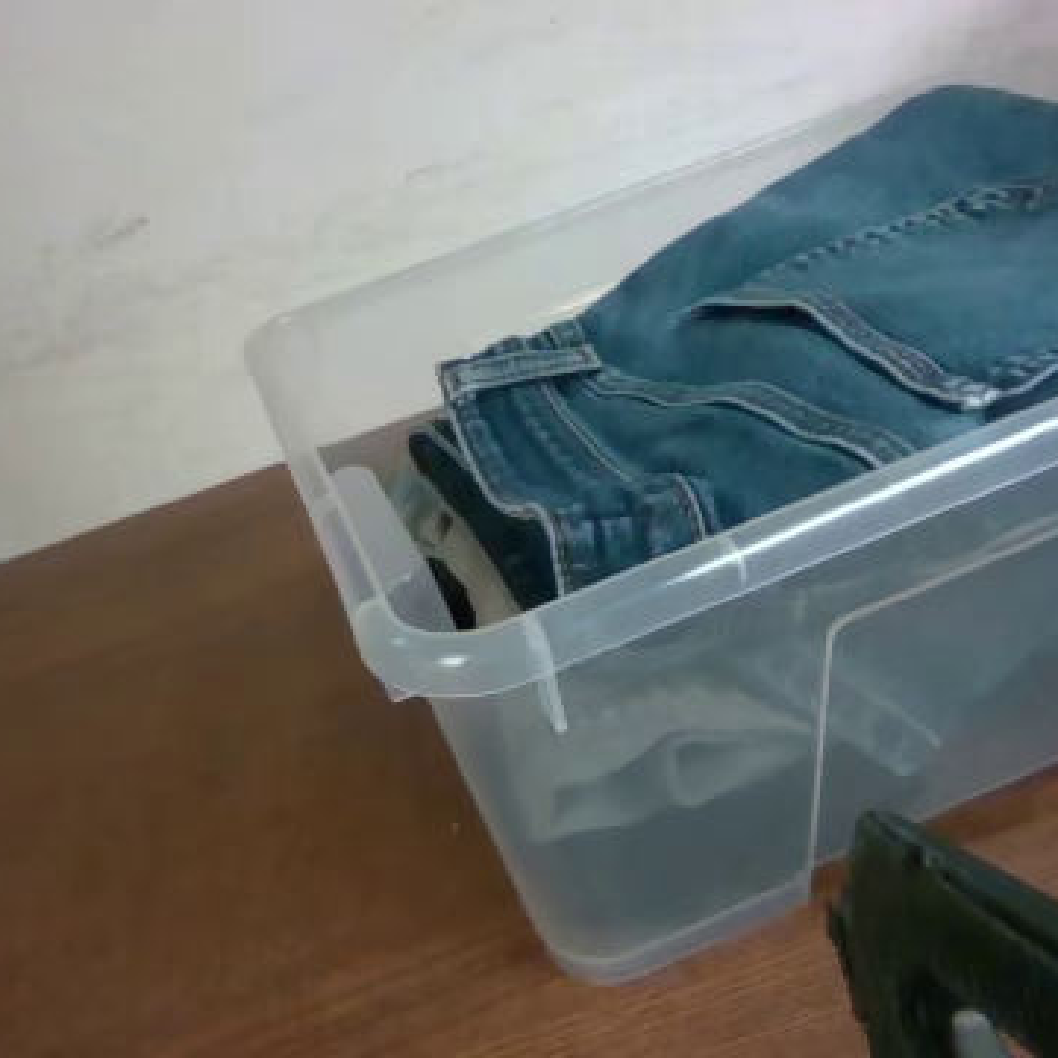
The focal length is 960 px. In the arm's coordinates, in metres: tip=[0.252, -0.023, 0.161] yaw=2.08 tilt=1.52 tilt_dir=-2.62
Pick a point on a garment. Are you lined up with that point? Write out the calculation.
Garment: pixel (1021, 239)
Going straight down, the gripper lands: below the image
Error right in the image ≈ 0.209 m
Error up in the image ≈ 0.264 m
Image right, in the arm's axes = (cos(yaw), sin(yaw)) = (cos(2.08), sin(2.08)) = (-0.487, 0.873)
Image up, in the arm's axes = (-sin(yaw), cos(yaw)) = (-0.873, -0.487)
Move = error right · image right + error up · image up = 0.209 · (-0.487, 0.873) + 0.264 · (-0.873, -0.487) = (-0.332, 0.054) m
Target = tip + move = (0.252, -0.023) + (-0.332, 0.054) = (-0.080, 0.031) m
Length of the move = √((-0.332)² + 0.054²) = 0.336 m
Lined up (within 0.02 m)? 0.336 ≥ 0.02, so no
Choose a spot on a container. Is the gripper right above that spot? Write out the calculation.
Container: pixel (877, 650)
Going straight down, the gripper lands: below the image
Error right in the image ≈ 0.094 m
Error up in the image ≈ 0.116 m
Image right, in the arm's axes = (cos(yaw), sin(yaw)) = (cos(2.08), sin(2.08)) = (-0.487, 0.873)
Image up, in the arm's axes = (-sin(yaw), cos(yaw)) = (-0.873, -0.487)
Move = error right · image right + error up · image up = 0.094 · (-0.487, 0.873) + 0.116 · (-0.873, -0.487) = (-0.147, 0.026) m
Target = tip + move = (0.252, -0.023) + (-0.147, 0.026) = (0.105, 0.003) m
Length of the move = √((-0.147)² + 0.026²) = 0.149 m
Lined up (within 0.02 m)? 0.149 ≥ 0.02, so no
